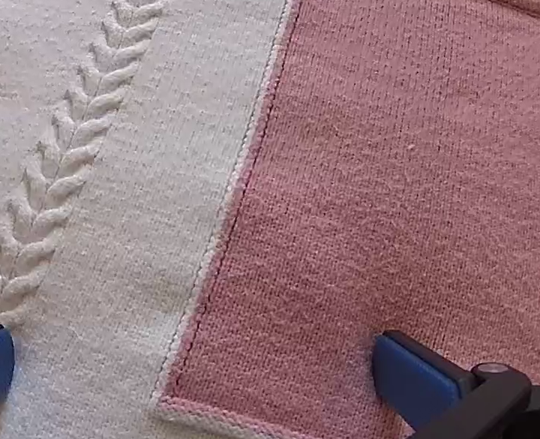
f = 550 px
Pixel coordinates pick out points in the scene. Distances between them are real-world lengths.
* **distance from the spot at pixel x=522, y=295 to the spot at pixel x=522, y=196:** 3.5 cm.
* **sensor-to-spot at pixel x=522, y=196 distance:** 17.8 cm.
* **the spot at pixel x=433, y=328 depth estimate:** 15.6 cm.
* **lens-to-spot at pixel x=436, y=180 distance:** 17.6 cm.
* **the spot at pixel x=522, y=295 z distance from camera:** 16.3 cm.
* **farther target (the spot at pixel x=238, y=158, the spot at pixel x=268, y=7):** The spot at pixel x=268, y=7.
